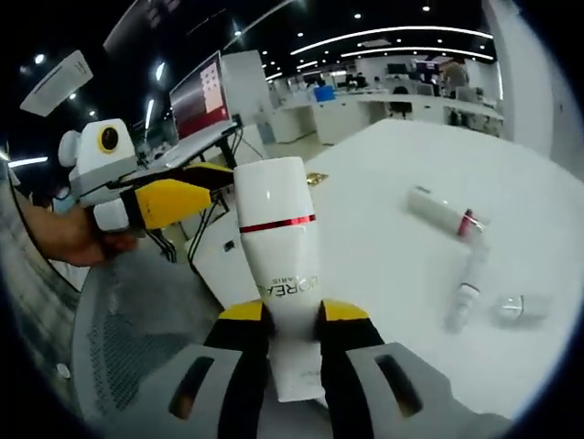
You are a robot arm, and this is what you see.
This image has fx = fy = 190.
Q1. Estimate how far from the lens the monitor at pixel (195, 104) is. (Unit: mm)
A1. The monitor at pixel (195, 104) sits about 496 millimeters away.

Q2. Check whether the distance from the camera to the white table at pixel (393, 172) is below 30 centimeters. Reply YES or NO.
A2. NO

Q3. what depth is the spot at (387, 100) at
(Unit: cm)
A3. Roughly 191.3 centimeters.

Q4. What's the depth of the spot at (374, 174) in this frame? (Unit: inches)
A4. I'd say 17.5 inches.

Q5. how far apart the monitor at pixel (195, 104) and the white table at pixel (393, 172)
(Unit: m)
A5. Estimated: 0.630 meters.

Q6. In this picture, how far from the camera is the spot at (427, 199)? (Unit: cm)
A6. Its depth is about 27.1 centimeters.

